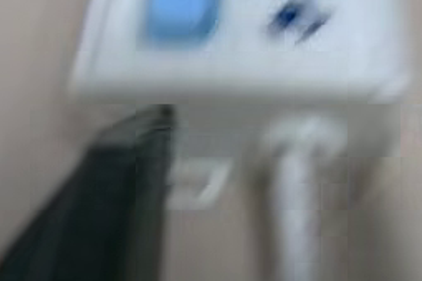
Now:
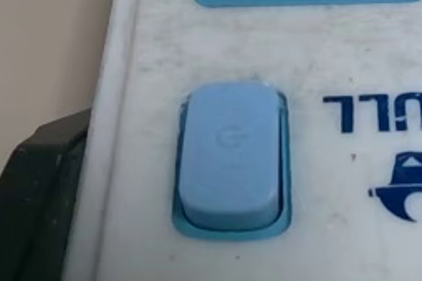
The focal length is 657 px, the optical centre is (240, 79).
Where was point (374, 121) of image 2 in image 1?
moved
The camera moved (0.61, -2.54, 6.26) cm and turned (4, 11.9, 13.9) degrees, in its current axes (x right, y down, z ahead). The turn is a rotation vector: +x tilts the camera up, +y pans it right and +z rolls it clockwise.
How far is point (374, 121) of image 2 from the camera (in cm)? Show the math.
Same point in image 1: it moved, so can't triangulate
Depth ≈ 7.4 cm
